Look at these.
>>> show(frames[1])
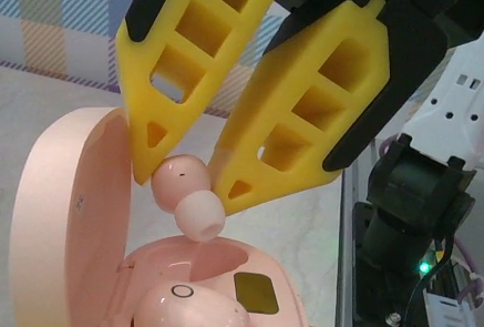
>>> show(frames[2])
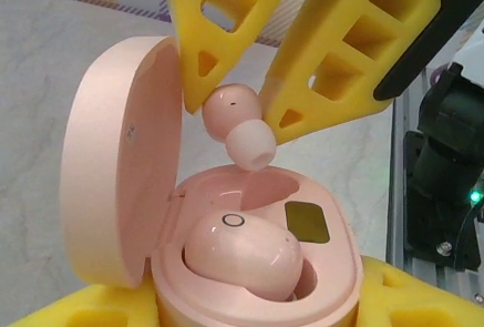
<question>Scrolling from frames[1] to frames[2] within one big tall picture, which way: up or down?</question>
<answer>down</answer>
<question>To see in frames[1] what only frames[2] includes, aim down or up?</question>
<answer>down</answer>
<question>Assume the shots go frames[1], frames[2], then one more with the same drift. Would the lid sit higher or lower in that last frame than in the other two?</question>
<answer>higher</answer>
